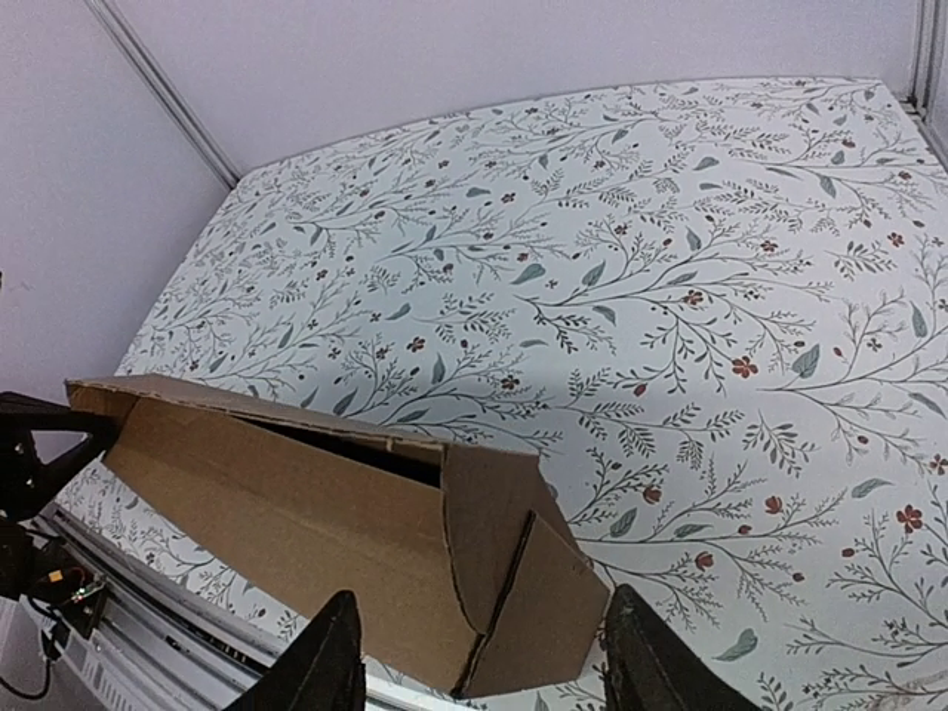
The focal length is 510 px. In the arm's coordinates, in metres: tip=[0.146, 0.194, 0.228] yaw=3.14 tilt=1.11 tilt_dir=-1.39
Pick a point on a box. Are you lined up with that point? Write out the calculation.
Box: at (452, 547)
Spot straight below the gripper: (612, 649)
Gap right in the picture ≈ -0.011 m
Gap up in the picture ≈ 0.018 m
Picture right, in the arm's axes = (cos(yaw), sin(yaw)) = (cos(3.14), sin(3.14)) = (-1.000, 0.002)
Picture up, in the arm's axes = (-sin(yaw), cos(yaw)) = (-0.002, -1.000)
Move = gap right * picture right + gap up * picture up = -0.011 * (-1.000, 0.002) + 0.018 * (-0.002, -1.000) = (0.011, -0.018) m
Goal = tip + move = (0.146, 0.194) + (0.011, -0.018) = (0.157, 0.176) m
Length of the move = sqrt(0.011^2 + (-0.018)^2) = 0.021 m
Lined up (within 0.02 m)? 0.021 >= 0.02, so no
